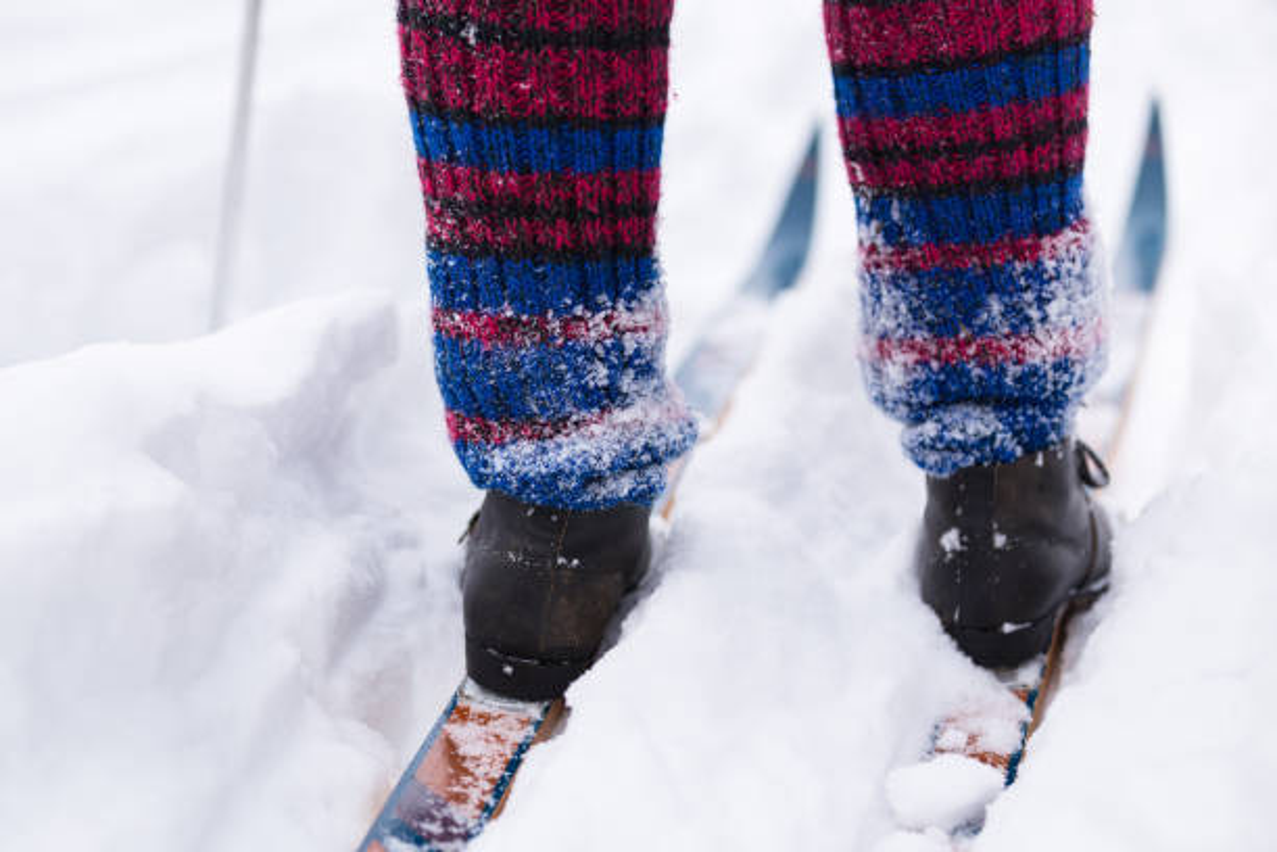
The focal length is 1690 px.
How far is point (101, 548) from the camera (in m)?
0.722
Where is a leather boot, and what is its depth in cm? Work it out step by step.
Pixel: (1015, 550)
Endpoints: (958, 646), (1079, 443)
Span in pixels = √((1079 − 958)² + (646 − 443)²) = 236 px
True span ≈ 11.5 cm
Depth = focal length × true span / span in pixels = 1690 × 11.5 / 236 = 82.4 cm
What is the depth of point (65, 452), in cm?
74.4
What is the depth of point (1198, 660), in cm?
72.0
